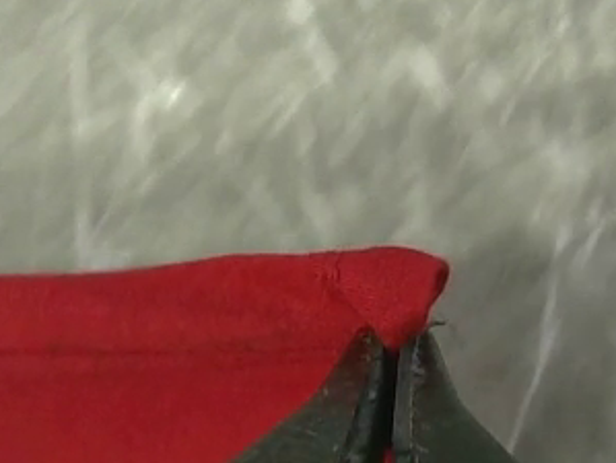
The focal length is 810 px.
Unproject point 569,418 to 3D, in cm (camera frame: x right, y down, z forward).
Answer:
(7.8, 5.6, 23.4)

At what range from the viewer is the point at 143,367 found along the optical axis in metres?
0.29

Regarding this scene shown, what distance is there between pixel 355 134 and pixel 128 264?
3.84 inches

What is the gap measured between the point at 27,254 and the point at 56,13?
3.82 inches

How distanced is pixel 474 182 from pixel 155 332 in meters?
0.12

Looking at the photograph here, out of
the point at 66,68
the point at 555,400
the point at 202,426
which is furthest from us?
the point at 66,68

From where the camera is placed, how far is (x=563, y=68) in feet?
0.82

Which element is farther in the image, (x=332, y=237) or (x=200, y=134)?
(x=200, y=134)

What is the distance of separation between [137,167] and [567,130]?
0.16m

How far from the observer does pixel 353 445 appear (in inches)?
3.62

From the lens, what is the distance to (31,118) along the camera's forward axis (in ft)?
1.11

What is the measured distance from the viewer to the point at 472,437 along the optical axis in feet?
0.30

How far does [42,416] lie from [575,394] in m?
0.19

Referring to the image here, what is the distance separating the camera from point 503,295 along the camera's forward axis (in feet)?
0.81

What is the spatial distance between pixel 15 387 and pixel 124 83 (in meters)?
0.12

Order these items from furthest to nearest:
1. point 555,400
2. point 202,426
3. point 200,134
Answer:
point 200,134 > point 202,426 > point 555,400

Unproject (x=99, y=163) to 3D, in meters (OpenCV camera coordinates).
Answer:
(-0.077, -0.026, 0.321)

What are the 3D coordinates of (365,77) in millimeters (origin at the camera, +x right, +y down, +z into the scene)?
(20, -53, 280)

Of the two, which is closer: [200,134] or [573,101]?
[573,101]

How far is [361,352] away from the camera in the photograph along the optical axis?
0.13 metres

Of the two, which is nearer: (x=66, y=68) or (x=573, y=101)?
(x=573, y=101)

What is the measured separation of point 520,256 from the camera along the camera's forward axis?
24.8cm

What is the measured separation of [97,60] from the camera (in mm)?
329
